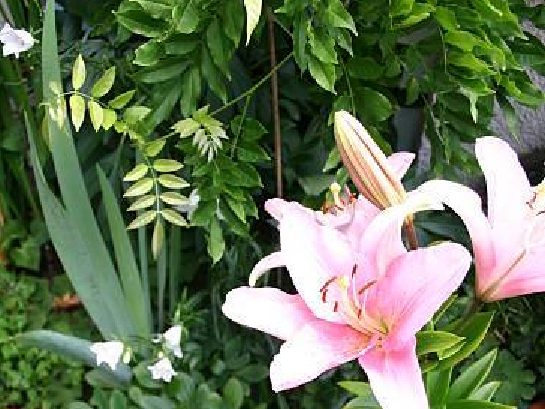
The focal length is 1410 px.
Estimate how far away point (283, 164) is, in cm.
160.7
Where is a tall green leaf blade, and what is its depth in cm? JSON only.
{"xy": [126, 261], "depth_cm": 155.8}
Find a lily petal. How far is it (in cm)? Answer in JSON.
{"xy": [313, 256], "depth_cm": 104.9}
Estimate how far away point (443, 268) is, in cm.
99.9
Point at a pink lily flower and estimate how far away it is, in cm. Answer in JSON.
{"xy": [352, 303], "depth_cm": 104.0}
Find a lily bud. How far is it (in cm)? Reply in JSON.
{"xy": [367, 164], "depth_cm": 104.1}
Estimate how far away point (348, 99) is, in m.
1.366
